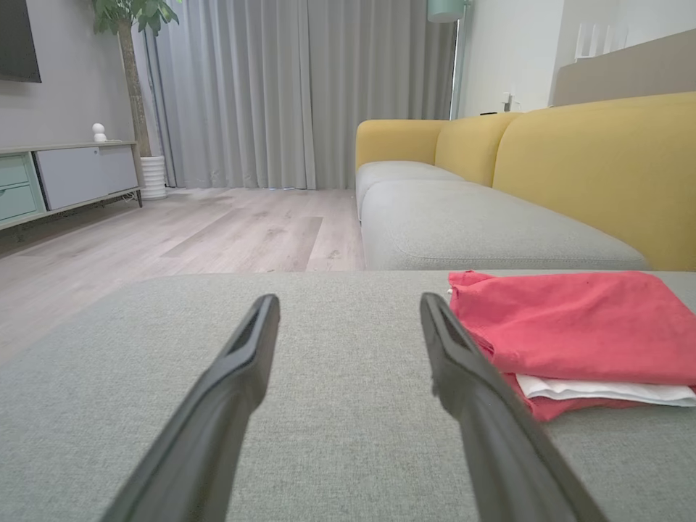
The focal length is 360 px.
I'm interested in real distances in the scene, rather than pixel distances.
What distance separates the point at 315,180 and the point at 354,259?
2.26 m

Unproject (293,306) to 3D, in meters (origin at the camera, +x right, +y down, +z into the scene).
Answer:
(-0.060, 0.050, 0.388)

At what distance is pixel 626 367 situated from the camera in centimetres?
23.8

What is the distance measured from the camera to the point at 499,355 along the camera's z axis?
9.81 inches

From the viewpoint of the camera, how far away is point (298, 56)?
11.120ft

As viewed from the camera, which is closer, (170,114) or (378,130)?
(378,130)

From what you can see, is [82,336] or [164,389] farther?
[82,336]

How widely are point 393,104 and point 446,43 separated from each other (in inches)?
28.08

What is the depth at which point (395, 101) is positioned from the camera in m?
3.51

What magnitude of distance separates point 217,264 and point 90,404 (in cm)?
139.8

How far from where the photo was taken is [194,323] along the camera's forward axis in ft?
1.15

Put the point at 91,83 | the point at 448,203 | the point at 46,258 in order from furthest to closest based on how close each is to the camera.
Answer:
the point at 91,83 → the point at 46,258 → the point at 448,203

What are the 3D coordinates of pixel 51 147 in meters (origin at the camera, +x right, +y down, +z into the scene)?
(-1.607, -0.617, 1.877)

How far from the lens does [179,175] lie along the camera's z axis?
3.73 metres

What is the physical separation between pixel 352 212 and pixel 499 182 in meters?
1.19

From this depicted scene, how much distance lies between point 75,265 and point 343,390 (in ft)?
5.93

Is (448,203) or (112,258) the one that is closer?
(448,203)

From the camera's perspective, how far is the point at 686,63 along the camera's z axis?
3.367 ft

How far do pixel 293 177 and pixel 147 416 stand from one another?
3.66 m

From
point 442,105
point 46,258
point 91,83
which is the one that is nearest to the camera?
point 46,258

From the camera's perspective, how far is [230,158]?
3688 millimetres

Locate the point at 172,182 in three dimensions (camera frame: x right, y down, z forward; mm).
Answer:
(-1870, -838, 3770)

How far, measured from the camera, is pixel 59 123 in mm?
2356
